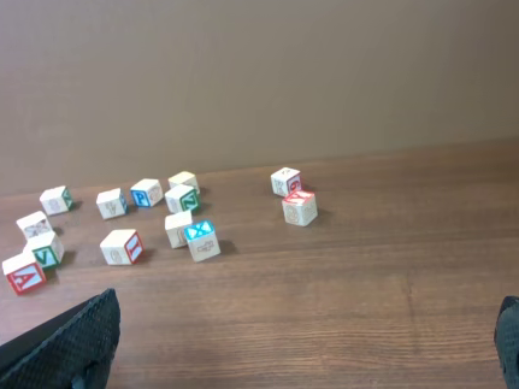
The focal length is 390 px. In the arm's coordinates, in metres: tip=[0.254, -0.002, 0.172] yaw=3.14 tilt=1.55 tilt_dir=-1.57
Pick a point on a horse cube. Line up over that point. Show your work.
Horse cube: at (200, 233)
Spot straight below the gripper: below the image
Gap right in the image ≈ -0.139 m
Gap up in the image ≈ 0.284 m
Image right, in the arm's axes = (cos(yaw), sin(yaw)) = (cos(3.14), sin(3.14)) = (-1.000, 0.002)
Image up, in the arm's axes = (-sin(yaw), cos(yaw)) = (-0.002, -1.000)
Move = gap right * image right + gap up * image up = -0.139 * (-1.000, 0.002) + 0.284 * (-0.002, -1.000) = (0.138, -0.284) m
Target = tip + move = (0.254, -0.002) + (0.138, -0.284) = (0.392, -0.286) m
Distance to move = sqrt(0.138^2 + (-0.284)^2) = 0.316 m
Lined up before the move (within 0.02 m)? 0.316 >= 0.02, so no
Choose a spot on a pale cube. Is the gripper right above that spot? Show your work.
Pale cube: at (176, 220)
Spot straight below the gripper: below the image
Gap right in the image ≈ -0.179 m
Gap up in the image ≈ 0.319 m
Image right, in the arm's axes = (cos(yaw), sin(yaw)) = (cos(3.14), sin(3.14)) = (-1.000, 0.002)
Image up, in the arm's axes = (-sin(yaw), cos(yaw)) = (-0.002, -1.000)
Move = gap right * image right + gap up * image up = -0.179 * (-1.000, 0.002) + 0.319 * (-0.002, -1.000) = (0.178, -0.319) m
Target = tip + move = (0.254, -0.002) + (0.178, -0.319) = (0.432, -0.321) m
Distance to move = sqrt(0.178^2 + (-0.319)^2) = 0.365 m
Lined up (within 0.02 m)? 0.365 >= 0.02, so no
